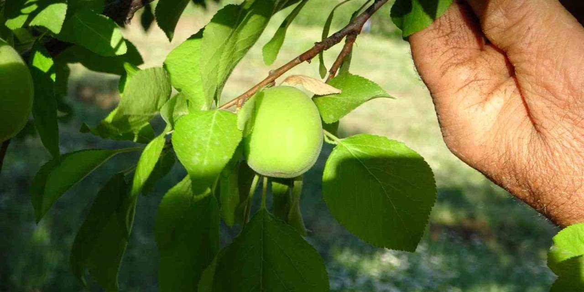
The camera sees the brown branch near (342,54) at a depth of 453 millimeters.
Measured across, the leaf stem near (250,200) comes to 2 millimeters.
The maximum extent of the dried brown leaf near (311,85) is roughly 25 millimeters.
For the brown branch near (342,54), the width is 4 millimeters.
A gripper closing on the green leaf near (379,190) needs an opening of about 46 millimeters.
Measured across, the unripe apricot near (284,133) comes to 30 millimeters.
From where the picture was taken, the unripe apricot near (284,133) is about 414 millimeters away.
